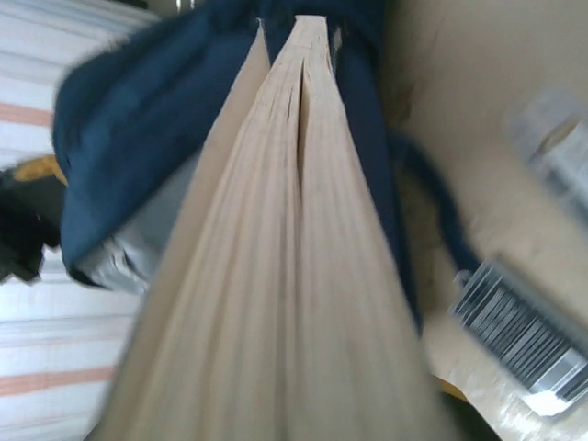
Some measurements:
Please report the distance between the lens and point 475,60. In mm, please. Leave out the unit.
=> 283
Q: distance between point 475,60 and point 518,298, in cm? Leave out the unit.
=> 18.5
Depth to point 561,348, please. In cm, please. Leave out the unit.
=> 21.5
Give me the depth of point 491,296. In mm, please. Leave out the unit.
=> 257
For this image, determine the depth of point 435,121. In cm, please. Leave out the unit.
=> 31.5
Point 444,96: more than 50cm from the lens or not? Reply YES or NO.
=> NO
